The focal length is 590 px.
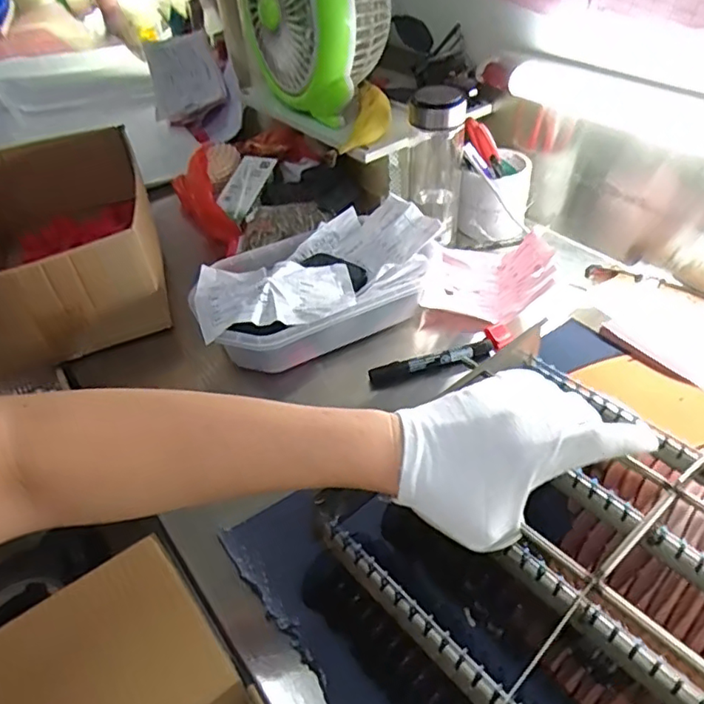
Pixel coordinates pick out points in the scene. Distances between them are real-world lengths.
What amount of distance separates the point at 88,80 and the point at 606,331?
1051 millimetres

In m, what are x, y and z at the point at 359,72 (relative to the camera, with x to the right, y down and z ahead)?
(0.009, -0.349, 0.735)

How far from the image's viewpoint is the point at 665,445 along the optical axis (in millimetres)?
429

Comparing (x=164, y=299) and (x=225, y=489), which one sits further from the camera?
(x=164, y=299)

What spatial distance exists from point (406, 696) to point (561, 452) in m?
0.170

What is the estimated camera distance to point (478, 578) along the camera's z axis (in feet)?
1.276

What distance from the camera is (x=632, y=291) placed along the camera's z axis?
0.670 meters

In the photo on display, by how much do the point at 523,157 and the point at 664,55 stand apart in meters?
0.207

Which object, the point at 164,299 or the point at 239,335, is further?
the point at 164,299

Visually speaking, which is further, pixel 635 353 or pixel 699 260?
pixel 699 260

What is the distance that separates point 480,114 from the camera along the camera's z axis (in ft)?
2.558

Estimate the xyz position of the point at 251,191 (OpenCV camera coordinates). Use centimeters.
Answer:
(-14.0, -22.4, 82.1)

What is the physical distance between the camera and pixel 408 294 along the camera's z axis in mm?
619

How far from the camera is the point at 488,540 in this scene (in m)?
0.337

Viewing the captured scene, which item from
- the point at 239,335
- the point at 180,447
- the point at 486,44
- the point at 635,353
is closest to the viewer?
the point at 180,447

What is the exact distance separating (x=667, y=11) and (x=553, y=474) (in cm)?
48.4

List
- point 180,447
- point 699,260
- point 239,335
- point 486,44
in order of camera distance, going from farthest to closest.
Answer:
point 486,44
point 699,260
point 239,335
point 180,447

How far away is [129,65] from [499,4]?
83.4 cm

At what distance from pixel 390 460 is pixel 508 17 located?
61.5 cm

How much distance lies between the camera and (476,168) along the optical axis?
724 mm

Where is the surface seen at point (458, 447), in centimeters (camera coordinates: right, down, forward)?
(6.3, 5.7, 35.0)

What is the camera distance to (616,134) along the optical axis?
79.6 cm

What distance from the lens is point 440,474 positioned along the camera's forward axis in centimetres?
34.4
